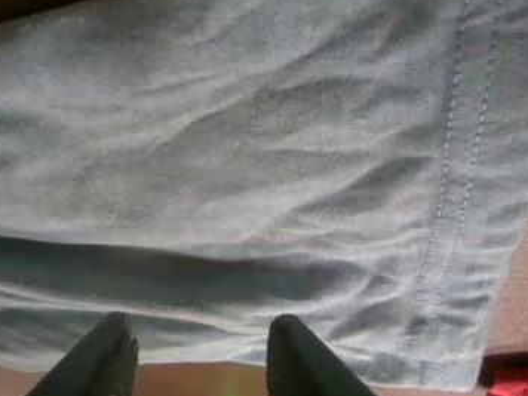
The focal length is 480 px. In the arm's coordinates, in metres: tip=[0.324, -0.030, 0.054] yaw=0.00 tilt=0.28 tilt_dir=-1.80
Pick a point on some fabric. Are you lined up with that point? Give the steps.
Fabric: at (211, 153)
Going straight down, the gripper lands at: (212, 160)
Offset right in the image ≈ -0.001 m
Offset up in the image ≈ 0.002 m
Image right, in the arm's axes = (cos(yaw), sin(yaw)) = (cos(0.00), sin(0.00)) = (1.000, 0.000)
Image up, in the arm's axes = (-sin(yaw), cos(yaw)) = (0.000, 1.000)
Move = offset right · image right + offset up · image up = -0.001 · (1.000, 0.000) + 0.002 · (0.000, 1.000) = (-0.001, 0.002) m
New position = tip + move = (0.324, -0.030) + (-0.001, 0.002) = (0.323, -0.028) m
Distance to move = √((-0.001)² + 0.002²) = 0.002 m
Lined up (within 0.02 m)? 0.002 < 0.02, so yes
